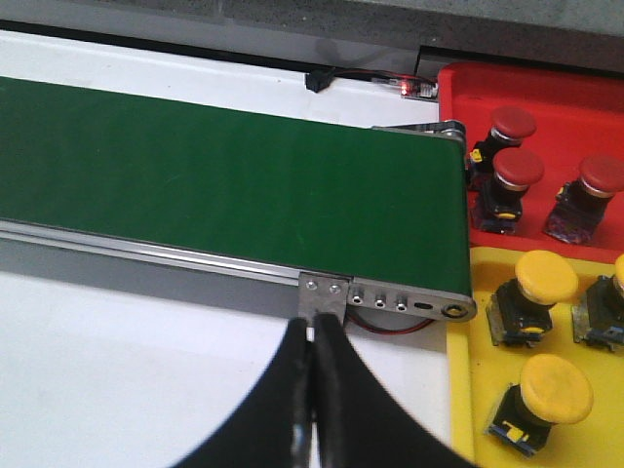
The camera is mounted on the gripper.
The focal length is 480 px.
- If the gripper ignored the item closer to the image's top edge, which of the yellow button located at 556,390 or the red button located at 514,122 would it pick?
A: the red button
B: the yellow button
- B
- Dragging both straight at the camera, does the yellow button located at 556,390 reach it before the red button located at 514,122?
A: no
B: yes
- B
